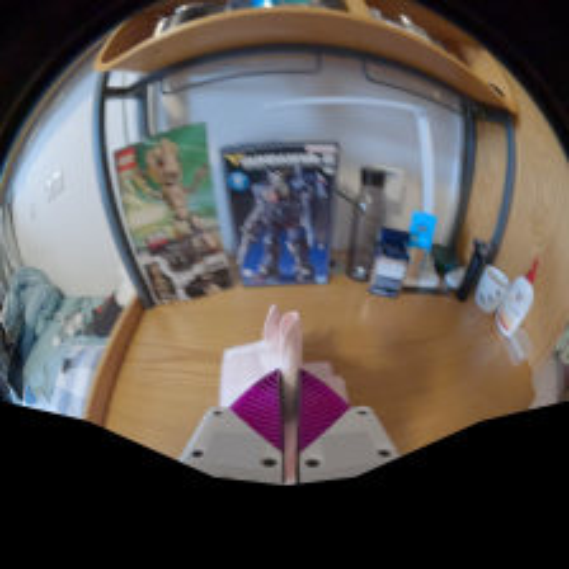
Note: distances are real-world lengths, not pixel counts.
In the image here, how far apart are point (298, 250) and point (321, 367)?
9.03 inches

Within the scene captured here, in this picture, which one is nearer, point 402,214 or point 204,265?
point 204,265

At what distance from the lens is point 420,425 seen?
238mm

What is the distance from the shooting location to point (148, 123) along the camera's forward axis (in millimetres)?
351

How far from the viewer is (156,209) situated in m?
0.355

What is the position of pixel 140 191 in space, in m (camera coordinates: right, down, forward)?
(-0.270, -0.172, 0.325)

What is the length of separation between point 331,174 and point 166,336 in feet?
1.446

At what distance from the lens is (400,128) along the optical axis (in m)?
0.404

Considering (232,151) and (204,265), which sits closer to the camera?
(232,151)

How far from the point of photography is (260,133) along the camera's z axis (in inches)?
17.06

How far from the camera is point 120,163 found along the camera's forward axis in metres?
0.275

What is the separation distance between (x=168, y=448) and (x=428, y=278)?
0.647 m

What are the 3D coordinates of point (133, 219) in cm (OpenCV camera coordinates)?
(-29.8, -12.6, 34.8)

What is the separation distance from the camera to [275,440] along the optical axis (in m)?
0.075

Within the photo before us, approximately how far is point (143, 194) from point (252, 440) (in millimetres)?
428

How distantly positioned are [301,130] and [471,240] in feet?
1.959

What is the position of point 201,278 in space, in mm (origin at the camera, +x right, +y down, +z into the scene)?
(-182, -12, 466)

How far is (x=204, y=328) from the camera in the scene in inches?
16.53

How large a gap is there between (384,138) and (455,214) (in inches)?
13.73

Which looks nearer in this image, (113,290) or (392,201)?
(392,201)

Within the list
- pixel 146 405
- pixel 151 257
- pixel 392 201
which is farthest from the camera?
pixel 392 201

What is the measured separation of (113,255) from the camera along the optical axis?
61.4 cm

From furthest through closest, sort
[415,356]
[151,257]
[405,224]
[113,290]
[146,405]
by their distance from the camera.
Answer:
[113,290] > [405,224] > [151,257] > [415,356] > [146,405]
